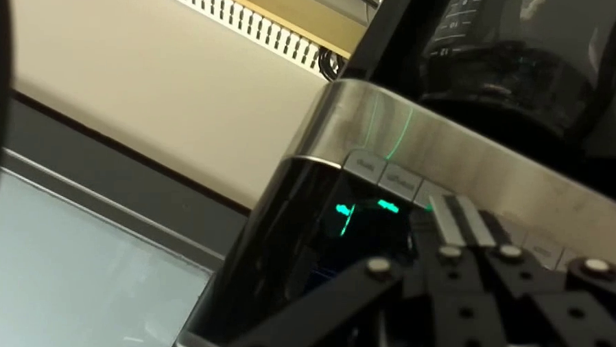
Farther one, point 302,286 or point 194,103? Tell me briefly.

Point 194,103 is further away.

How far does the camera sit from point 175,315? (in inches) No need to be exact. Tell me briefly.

About 25 inches.

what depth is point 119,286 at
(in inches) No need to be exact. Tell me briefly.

It's roughly 25 inches from the lens.

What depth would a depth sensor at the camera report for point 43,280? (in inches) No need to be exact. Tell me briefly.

About 25 inches.

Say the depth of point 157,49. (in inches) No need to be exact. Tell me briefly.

Maybe 25 inches.

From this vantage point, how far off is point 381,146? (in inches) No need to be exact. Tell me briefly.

Somewhere near 9 inches.

